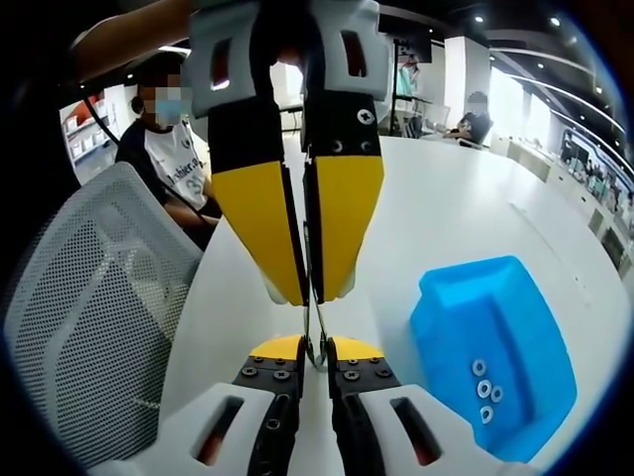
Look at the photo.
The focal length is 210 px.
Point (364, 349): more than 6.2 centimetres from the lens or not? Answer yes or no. yes
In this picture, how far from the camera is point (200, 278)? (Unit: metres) 0.201 metres
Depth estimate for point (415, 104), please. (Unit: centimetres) 167.9 centimetres
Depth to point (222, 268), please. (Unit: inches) 8.3 inches
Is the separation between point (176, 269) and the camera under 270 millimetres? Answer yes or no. yes
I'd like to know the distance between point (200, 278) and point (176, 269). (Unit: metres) 0.036 metres
